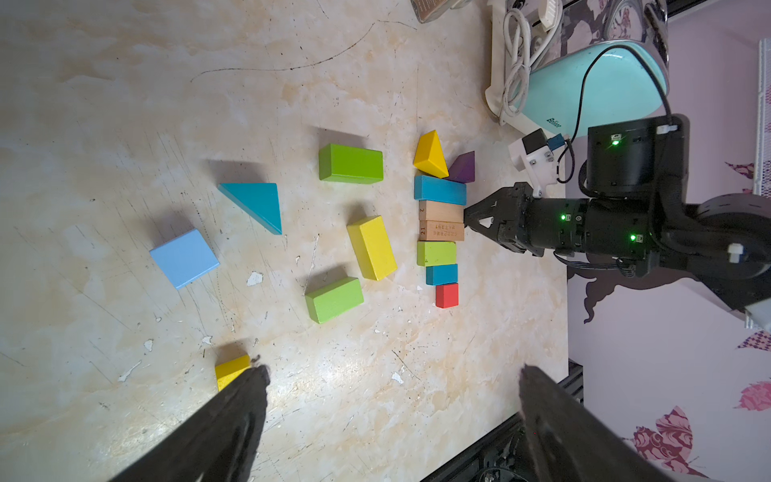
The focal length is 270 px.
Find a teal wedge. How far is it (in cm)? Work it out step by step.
Location: (258, 205)
Endpoints: (247, 213), (271, 183)
Size in the image = sqrt((271 - 247)^2 + (213 - 183)^2) = 38 px
Actual size: about 2.9 cm
Depth = focal length * actual size / size in the image = 270 * 2.9 / 38 = 20.6 cm
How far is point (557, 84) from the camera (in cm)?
38.3
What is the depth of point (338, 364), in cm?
28.5
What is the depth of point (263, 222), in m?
0.223
